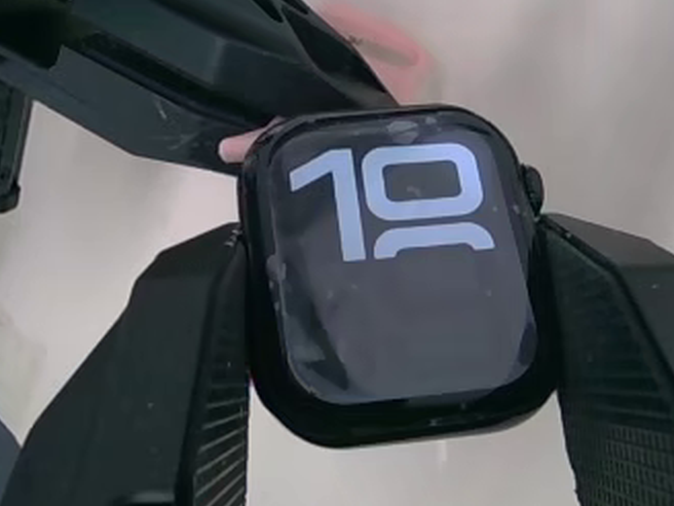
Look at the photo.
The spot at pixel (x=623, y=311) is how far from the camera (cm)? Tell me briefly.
The distance from the camera to the spot at pixel (x=623, y=311) is 7 cm.
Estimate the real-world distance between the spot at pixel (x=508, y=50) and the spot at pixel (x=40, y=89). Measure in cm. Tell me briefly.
From the spot at pixel (x=508, y=50) to the spot at pixel (x=40, y=89) it is 10 cm.
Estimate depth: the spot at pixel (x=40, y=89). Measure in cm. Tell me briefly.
The range from the camera to the spot at pixel (x=40, y=89) is 12 cm.
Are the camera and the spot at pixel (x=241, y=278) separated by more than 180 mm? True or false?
False.
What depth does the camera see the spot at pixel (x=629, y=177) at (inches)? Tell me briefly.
Measured from the camera, the spot at pixel (x=629, y=177) is 6 in away.
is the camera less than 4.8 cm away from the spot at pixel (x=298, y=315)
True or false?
False.
